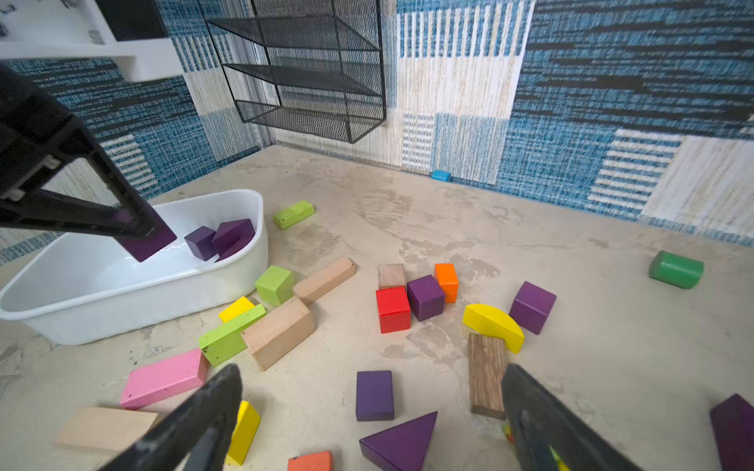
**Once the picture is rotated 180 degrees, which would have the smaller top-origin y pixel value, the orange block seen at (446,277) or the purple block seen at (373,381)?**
the purple block

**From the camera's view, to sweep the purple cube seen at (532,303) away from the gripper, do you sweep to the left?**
no

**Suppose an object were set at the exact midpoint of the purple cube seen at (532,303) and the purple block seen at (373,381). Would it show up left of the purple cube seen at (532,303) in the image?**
yes

